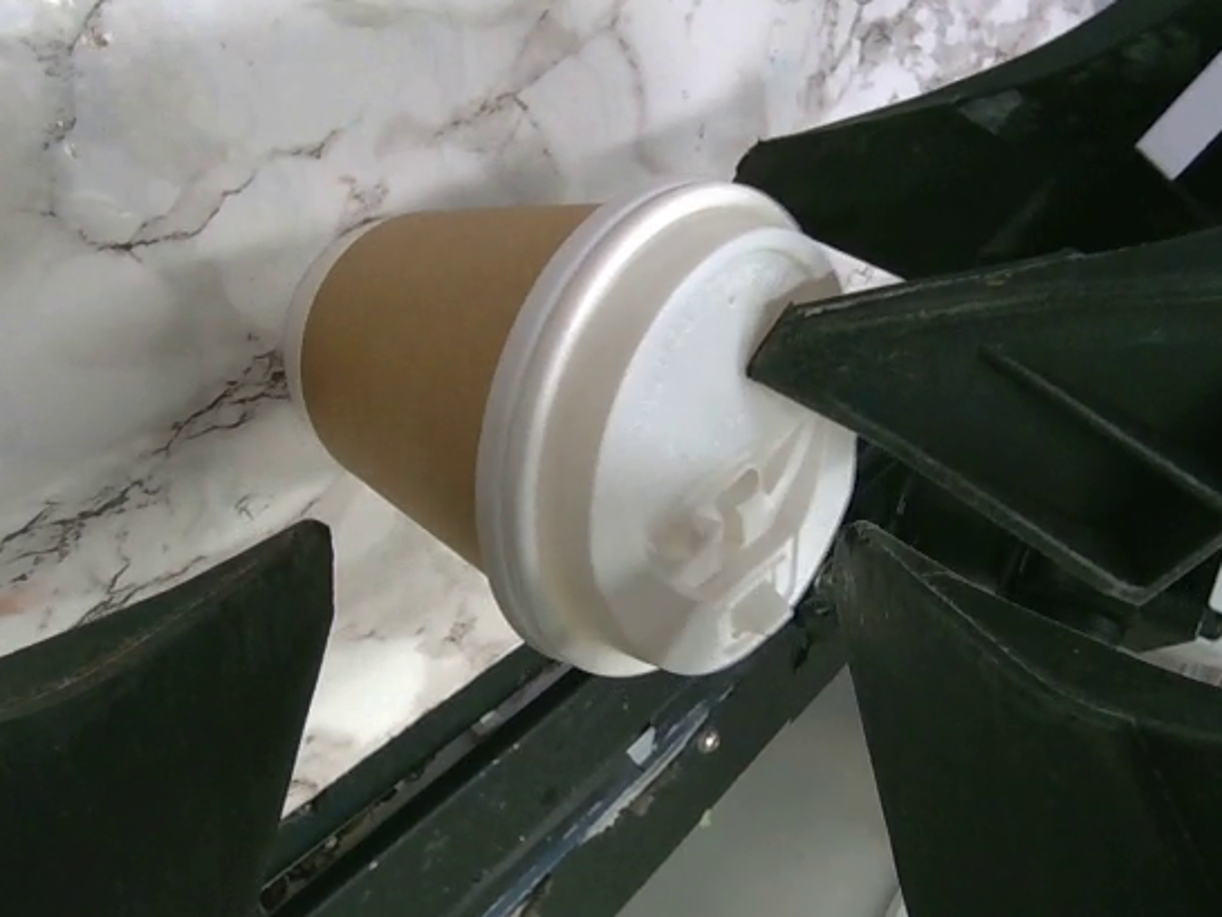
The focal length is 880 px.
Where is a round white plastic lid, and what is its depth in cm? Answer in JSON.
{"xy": [662, 498], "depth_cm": 14.1}
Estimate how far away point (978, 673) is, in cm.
9.1
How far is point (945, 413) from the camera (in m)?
0.148
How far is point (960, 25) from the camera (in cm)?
40.6
